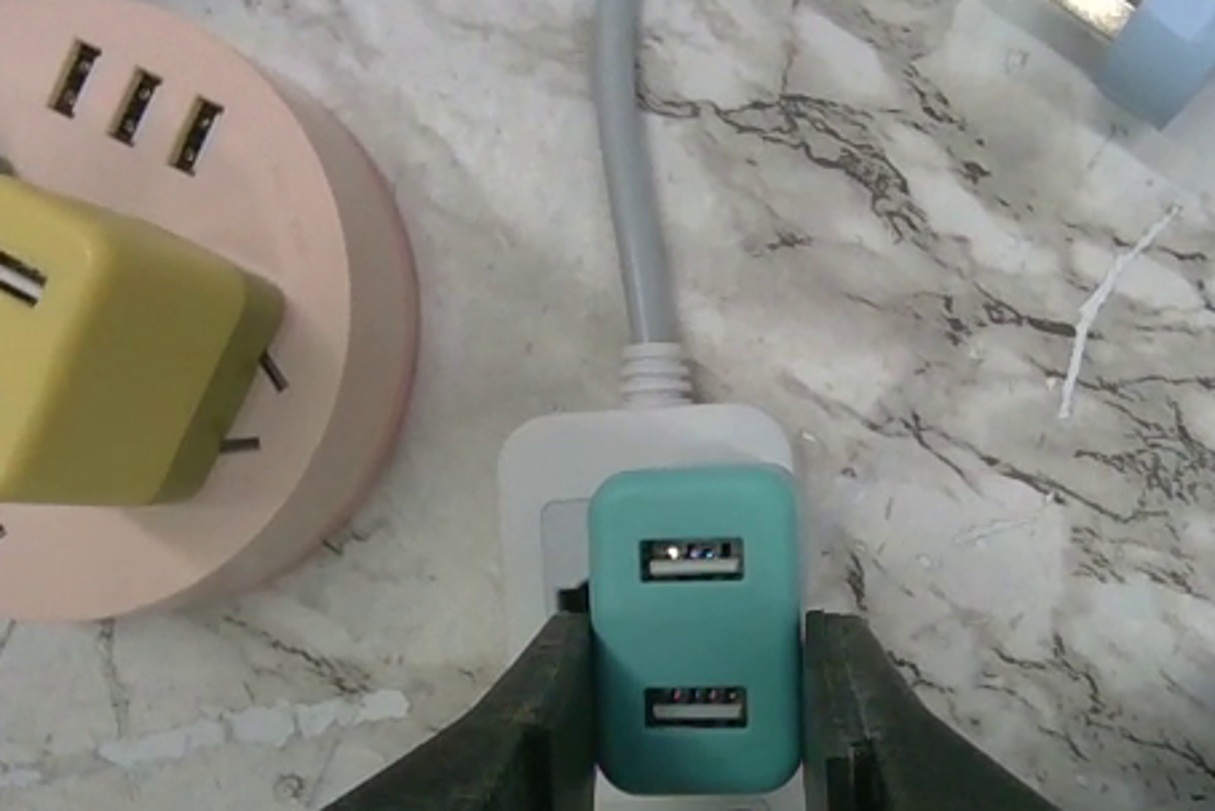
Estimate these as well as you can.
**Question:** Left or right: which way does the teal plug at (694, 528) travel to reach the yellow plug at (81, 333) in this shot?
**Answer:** Left.

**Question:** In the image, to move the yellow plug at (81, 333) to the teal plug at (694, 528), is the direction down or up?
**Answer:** Down.

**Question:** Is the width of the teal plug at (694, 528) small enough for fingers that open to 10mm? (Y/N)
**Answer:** N.

